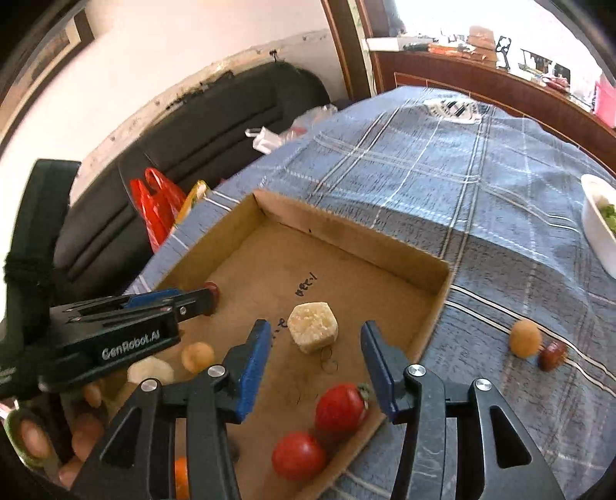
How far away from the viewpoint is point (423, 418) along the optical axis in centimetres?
4.8

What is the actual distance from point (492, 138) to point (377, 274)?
322mm

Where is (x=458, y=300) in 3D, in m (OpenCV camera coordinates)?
(0.110, 0.027, 0.155)

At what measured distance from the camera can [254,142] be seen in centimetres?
82.5

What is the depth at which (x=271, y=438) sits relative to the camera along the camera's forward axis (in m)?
0.13

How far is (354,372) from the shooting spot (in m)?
0.14

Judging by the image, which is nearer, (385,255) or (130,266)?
(385,255)

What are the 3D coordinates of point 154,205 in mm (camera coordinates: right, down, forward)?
(-626, -233, 758)

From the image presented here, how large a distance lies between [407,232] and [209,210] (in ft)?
0.79

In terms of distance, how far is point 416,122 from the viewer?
0.996ft

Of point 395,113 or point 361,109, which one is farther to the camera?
point 361,109

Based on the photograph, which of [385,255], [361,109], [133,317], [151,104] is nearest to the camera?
[133,317]

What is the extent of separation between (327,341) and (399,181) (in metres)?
0.19

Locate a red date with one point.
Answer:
[551, 356]

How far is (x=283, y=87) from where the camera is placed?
0.87 m

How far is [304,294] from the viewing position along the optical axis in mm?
189

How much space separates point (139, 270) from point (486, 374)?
121.9 centimetres

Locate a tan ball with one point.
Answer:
[524,339]

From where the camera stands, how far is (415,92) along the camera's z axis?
14.92 inches

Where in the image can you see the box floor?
(340, 272)
